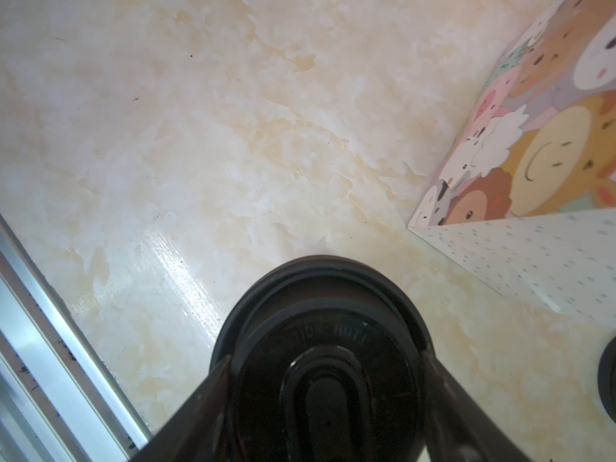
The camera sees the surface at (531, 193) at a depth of 0.108 meters.
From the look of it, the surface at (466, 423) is 0.063 meters from the camera.
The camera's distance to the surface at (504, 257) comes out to 0.165 meters.
